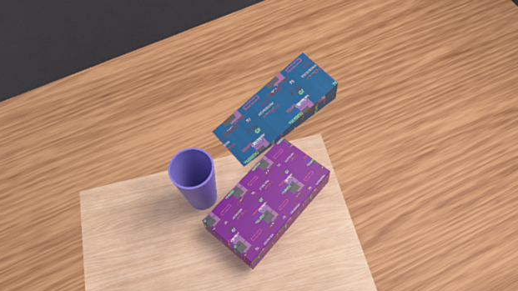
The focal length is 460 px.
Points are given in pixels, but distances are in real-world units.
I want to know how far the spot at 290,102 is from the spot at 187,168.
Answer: 22.0cm
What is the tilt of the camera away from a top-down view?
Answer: 29°
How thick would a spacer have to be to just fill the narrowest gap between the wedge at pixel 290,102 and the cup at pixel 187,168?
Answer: 6.1cm
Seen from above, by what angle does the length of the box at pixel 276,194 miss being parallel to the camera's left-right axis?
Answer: 49°
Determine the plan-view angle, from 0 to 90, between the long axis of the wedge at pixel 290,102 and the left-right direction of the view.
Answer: 39°
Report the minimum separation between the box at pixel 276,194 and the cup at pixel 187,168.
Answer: 1.6cm
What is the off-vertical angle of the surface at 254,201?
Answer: 90°
